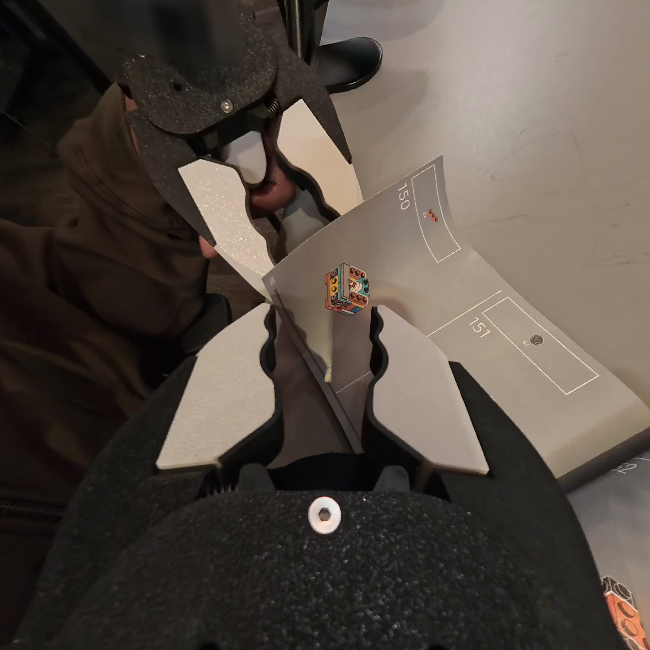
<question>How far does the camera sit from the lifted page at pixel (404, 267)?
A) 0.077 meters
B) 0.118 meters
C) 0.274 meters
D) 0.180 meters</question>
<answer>D</answer>
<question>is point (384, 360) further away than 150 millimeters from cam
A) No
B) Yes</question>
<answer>A</answer>
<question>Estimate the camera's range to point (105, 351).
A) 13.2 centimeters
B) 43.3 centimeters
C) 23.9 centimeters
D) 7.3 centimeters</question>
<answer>C</answer>
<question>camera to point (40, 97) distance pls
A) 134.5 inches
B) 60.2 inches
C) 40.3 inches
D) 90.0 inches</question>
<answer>D</answer>
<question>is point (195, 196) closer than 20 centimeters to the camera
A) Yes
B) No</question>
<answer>A</answer>
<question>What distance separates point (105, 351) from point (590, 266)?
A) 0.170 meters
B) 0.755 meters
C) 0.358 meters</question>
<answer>C</answer>
